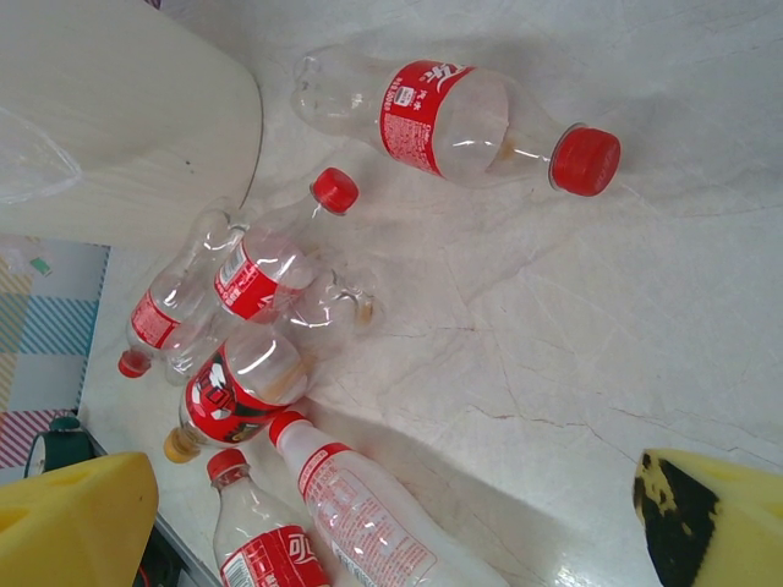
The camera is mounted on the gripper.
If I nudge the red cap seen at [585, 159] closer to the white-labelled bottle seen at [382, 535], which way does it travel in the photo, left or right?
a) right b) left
b
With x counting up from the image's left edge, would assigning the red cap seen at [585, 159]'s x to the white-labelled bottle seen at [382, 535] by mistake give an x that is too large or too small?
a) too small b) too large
b
